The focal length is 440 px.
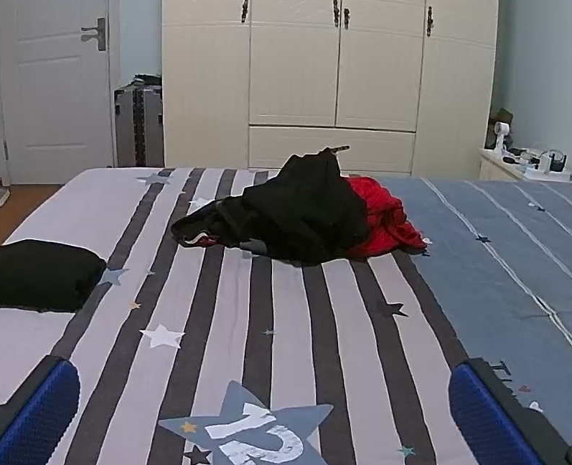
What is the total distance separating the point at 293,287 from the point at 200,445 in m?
0.385

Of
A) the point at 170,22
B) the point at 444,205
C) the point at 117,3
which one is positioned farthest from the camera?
the point at 117,3

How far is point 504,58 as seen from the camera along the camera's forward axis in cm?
229.9

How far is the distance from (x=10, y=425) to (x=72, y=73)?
2650 millimetres

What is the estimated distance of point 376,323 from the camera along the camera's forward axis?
0.703 metres

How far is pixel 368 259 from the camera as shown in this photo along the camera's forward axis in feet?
2.988

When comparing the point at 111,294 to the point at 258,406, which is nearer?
the point at 258,406

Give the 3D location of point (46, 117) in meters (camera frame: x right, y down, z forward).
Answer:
(-1.457, -0.699, 2.334)

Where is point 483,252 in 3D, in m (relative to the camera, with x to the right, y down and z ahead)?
(0.464, 0.048, 0.960)

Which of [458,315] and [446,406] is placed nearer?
[446,406]

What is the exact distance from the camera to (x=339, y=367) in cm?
60.4

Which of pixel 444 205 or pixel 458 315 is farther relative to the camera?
pixel 444 205

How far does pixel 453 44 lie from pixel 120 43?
176.6 centimetres

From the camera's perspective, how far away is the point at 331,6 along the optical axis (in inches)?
67.35

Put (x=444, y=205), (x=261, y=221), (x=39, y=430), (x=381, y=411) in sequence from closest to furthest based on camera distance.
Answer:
(x=39, y=430), (x=381, y=411), (x=261, y=221), (x=444, y=205)

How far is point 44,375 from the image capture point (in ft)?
0.297

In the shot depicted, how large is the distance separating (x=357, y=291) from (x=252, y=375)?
28.7cm

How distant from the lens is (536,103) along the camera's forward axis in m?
1.993

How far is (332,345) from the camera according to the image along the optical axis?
0.649m

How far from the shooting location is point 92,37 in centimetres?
216.0

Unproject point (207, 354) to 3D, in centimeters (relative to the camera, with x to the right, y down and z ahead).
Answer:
(-11.4, 17.8, 61.6)

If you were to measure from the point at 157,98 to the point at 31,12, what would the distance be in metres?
1.135

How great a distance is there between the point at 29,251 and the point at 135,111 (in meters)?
1.401
